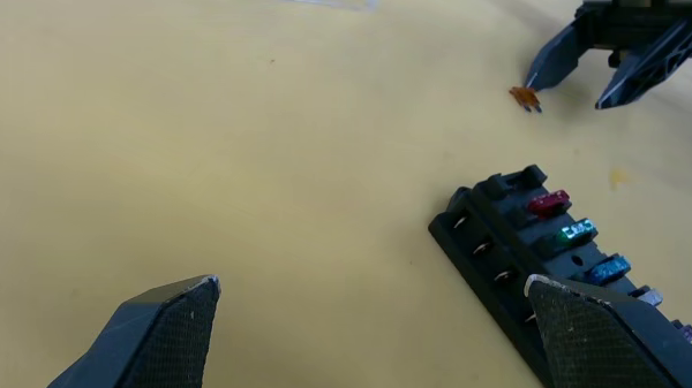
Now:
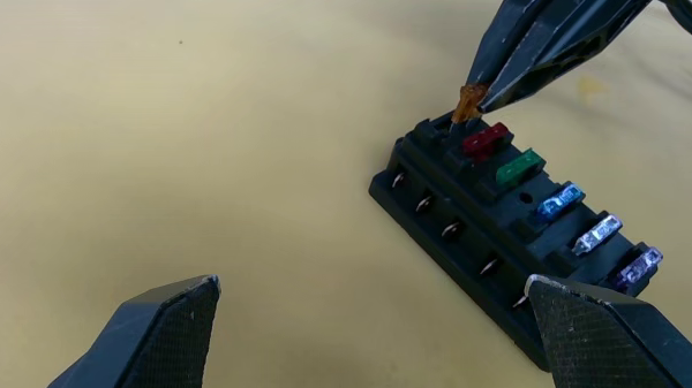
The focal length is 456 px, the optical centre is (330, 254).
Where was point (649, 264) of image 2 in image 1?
hidden
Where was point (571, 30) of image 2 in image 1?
moved
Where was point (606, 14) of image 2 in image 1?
moved
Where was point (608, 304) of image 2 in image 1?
on the gripper
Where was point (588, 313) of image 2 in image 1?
on the gripper
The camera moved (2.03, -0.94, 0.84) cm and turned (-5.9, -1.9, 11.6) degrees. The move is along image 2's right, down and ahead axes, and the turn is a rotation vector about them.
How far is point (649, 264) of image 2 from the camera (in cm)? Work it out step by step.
In image 1: hidden, so can't triangulate
Estimated depth ≈ 13.1 cm
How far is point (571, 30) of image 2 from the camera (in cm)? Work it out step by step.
In image 1: it moved, so can't triangulate
Estimated depth ≈ 12.3 cm
